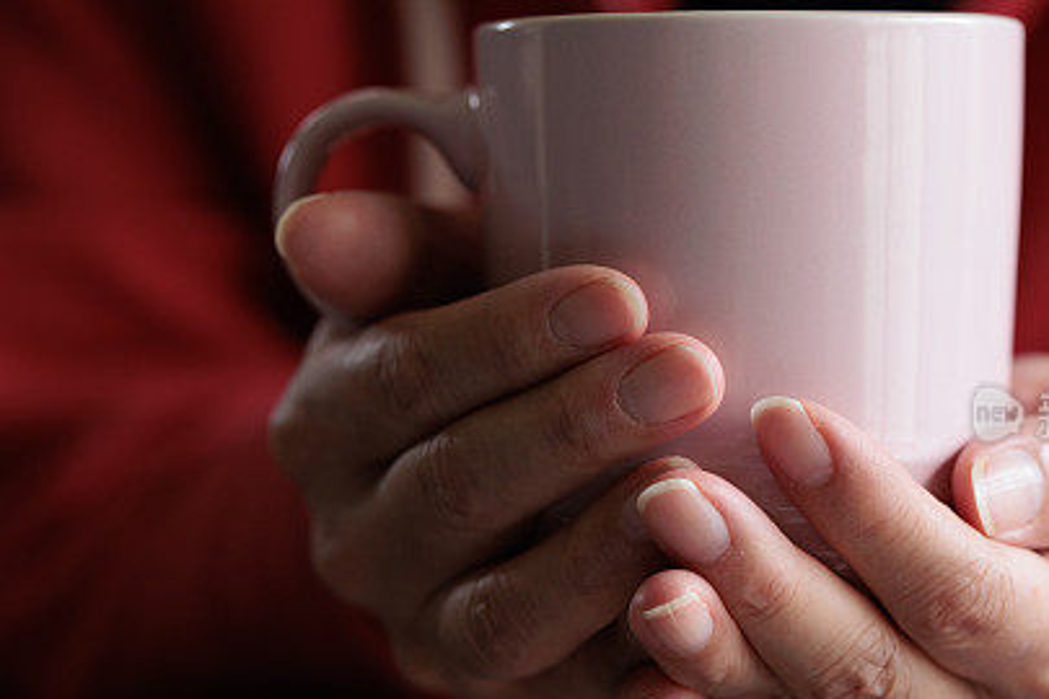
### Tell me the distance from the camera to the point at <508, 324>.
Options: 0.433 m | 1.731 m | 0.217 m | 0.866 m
0.433 m

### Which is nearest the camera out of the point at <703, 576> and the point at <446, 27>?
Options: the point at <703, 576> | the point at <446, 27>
the point at <703, 576>

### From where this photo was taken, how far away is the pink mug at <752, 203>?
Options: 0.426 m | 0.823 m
0.426 m

